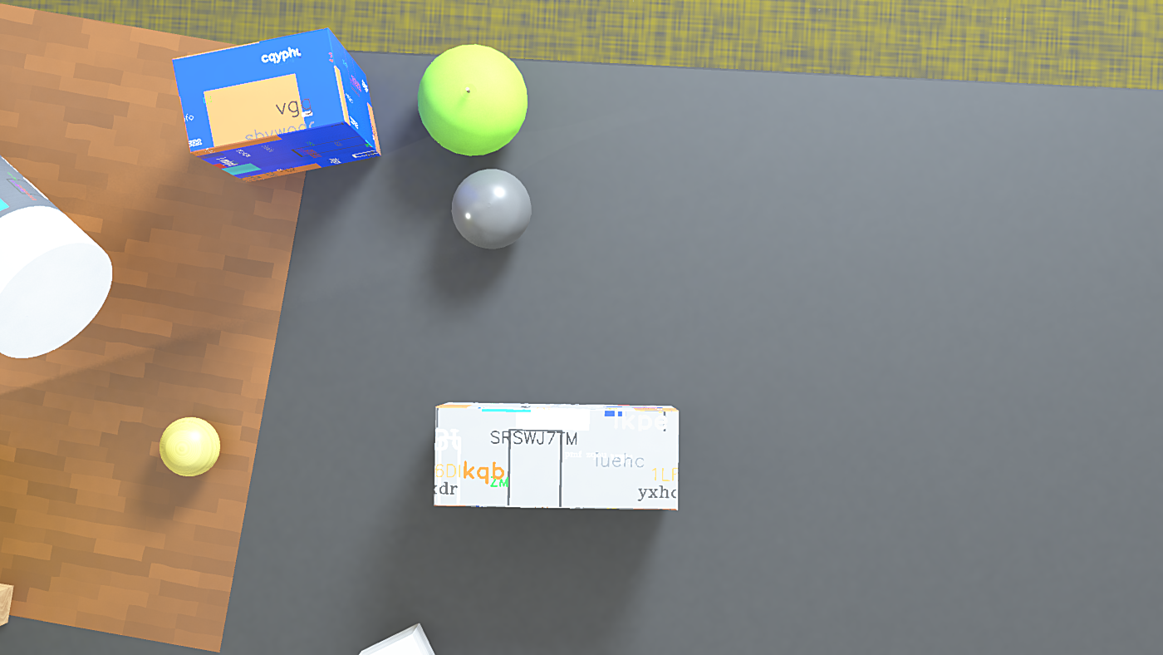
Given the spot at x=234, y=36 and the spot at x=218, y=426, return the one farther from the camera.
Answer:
The spot at x=234, y=36 is farther.
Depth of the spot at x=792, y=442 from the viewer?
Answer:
Depth: 1.113 m.
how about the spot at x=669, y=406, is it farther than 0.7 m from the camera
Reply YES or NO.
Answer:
YES
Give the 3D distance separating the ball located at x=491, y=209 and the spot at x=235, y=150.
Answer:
Approximately 0.183 m.
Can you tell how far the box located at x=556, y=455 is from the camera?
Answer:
Depth: 1.017 m.
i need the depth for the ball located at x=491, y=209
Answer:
Depth: 1.060 m.
